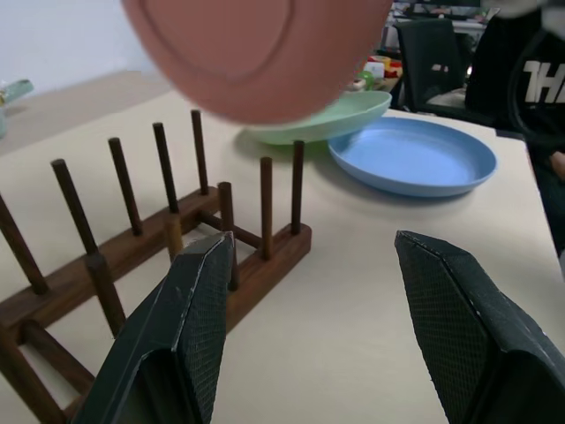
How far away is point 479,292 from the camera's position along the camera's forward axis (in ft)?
0.22

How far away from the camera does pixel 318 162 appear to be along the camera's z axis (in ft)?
1.40

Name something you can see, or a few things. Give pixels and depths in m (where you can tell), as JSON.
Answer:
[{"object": "worktop", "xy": [353, 291]}, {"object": "green plate", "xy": [331, 118]}, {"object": "blue plate", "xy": [415, 157], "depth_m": 0.436}]

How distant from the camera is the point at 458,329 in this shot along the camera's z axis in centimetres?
6.9

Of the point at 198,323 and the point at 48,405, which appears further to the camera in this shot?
the point at 48,405

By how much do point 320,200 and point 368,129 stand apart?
0.619 feet

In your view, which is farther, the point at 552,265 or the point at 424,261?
the point at 552,265

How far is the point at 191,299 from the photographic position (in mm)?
68

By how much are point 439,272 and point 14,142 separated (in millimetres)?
551

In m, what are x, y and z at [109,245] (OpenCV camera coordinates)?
(-0.136, 0.025, 0.269)

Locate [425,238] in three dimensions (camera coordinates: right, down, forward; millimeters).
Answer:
(37, 7, 91)

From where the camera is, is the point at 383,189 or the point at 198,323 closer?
the point at 198,323

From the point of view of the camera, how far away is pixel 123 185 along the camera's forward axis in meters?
0.26

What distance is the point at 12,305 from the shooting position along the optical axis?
21.8cm

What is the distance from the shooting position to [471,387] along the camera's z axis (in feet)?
0.21

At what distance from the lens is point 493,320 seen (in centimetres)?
6.2

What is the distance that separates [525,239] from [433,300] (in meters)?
0.30

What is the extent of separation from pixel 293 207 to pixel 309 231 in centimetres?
2.9
